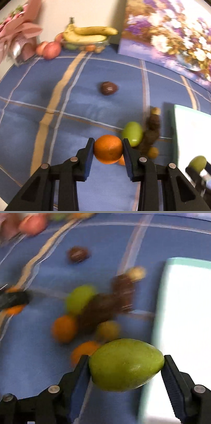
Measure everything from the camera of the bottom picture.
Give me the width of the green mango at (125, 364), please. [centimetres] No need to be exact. 4 cm
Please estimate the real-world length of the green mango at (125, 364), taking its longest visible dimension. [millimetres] 51 mm
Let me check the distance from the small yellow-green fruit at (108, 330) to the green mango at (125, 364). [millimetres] 95 mm
